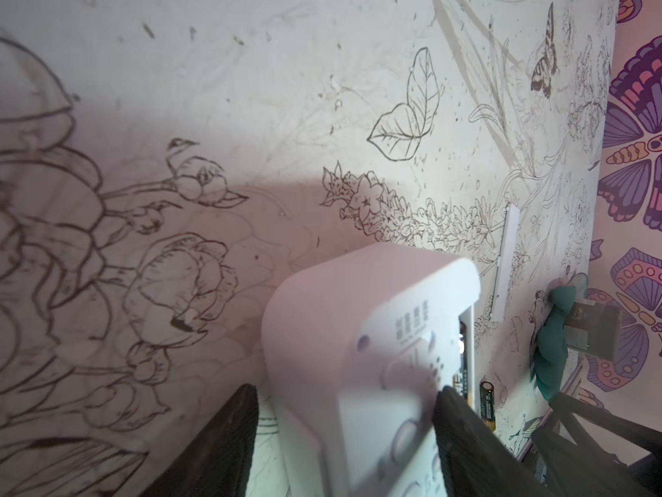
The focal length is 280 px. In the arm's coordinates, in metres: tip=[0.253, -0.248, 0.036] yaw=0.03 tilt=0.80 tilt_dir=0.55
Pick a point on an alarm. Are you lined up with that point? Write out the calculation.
Alarm: at (349, 344)
Going straight down, the gripper lands at: (346, 402)
Gap right in the picture ≈ -0.016 m
Gap up in the picture ≈ 0.030 m
Picture right, in the arm's axes = (cos(yaw), sin(yaw)) = (cos(0.03), sin(0.03)) = (1.000, 0.030)
Picture up, in the arm's axes = (-sin(yaw), cos(yaw)) = (-0.030, 1.000)
Move = gap right · picture right + gap up · picture up = -0.016 · (1.000, 0.030) + 0.030 · (-0.030, 1.000) = (-0.017, 0.030) m
New position = tip + move = (0.253, -0.248) + (-0.017, 0.030) = (0.236, -0.218) m
Distance to move = √((-0.017)² + 0.030²) = 0.034 m
Lined up (within 0.02 m)? 0.034 ≥ 0.02, so no
